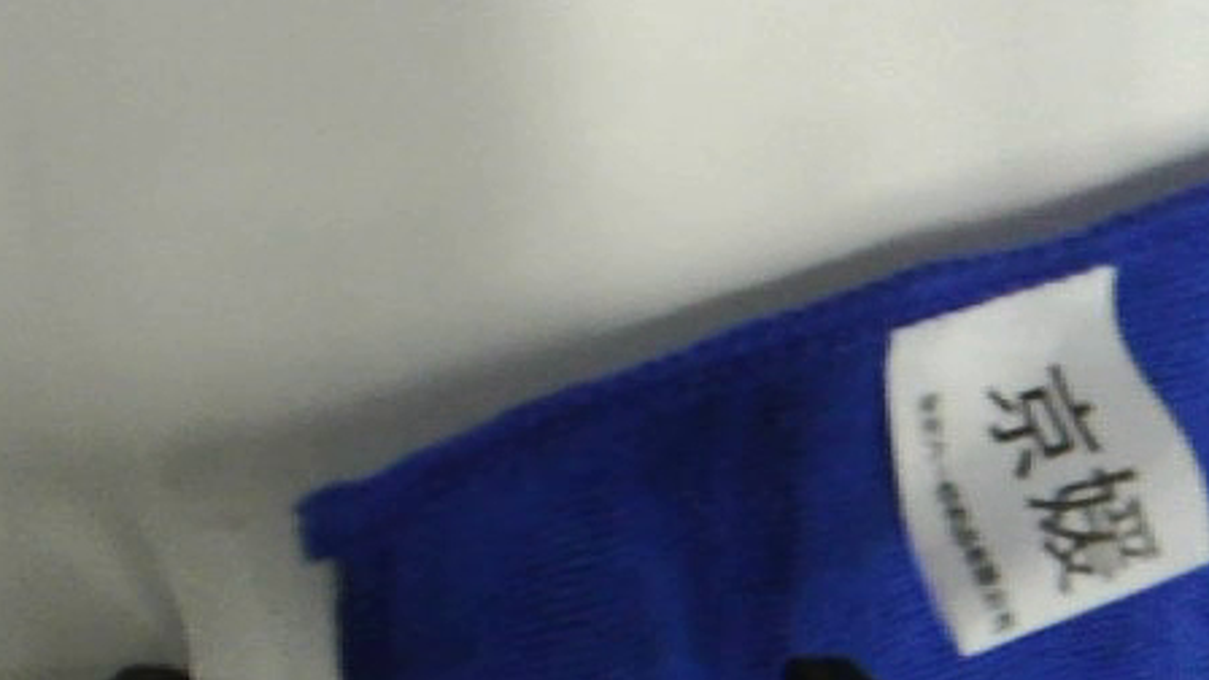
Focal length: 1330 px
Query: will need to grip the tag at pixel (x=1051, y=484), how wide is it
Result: 1.1 inches
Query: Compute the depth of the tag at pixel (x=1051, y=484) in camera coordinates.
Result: 5.2 inches
